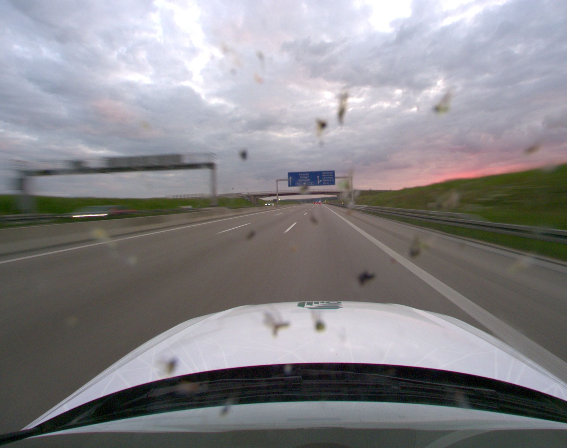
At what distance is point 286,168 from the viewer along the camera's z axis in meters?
72.6

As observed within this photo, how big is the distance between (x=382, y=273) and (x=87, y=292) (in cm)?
548

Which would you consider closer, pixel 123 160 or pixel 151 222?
pixel 151 222

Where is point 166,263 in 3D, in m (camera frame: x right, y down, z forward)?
(-3.02, 0.98, 7.70)

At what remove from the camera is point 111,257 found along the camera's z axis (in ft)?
28.7

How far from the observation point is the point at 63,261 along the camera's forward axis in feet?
27.6

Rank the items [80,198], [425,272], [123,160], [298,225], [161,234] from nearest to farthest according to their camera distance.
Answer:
[425,272], [161,234], [298,225], [123,160], [80,198]

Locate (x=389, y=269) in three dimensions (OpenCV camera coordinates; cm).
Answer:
(237, 98, 584)

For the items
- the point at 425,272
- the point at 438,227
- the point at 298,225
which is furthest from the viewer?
the point at 298,225

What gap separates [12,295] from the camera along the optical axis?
553 cm

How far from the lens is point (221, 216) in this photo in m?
28.8

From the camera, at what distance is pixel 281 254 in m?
8.08

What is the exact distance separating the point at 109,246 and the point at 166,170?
70.4 ft

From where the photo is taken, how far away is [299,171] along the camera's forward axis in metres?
72.4

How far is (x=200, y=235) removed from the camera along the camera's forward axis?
13549 millimetres

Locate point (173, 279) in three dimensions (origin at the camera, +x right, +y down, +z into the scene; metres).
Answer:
(-2.20, 1.09, 5.98)

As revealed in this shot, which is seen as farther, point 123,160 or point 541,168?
point 123,160

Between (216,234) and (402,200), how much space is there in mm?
25179

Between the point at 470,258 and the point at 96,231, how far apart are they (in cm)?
1509

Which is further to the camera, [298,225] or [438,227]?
[298,225]

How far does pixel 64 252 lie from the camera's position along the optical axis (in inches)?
395

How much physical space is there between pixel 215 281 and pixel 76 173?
33.9 meters

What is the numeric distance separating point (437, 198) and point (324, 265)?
64.5 ft
